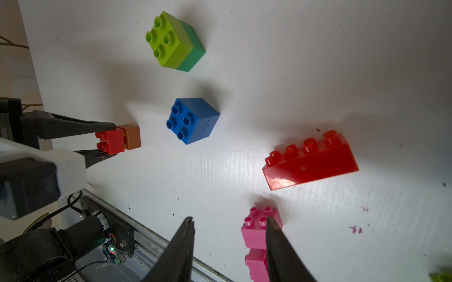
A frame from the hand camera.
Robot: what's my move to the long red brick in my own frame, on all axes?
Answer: Right 5.9 cm, up 1.7 cm and forward 3.3 cm.
